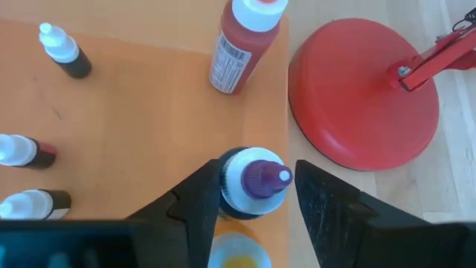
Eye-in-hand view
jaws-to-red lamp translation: 3.9 inches to the right / 0.5 inches up / 4.4 inches forward
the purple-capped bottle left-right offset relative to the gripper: 0.1 inches to the left
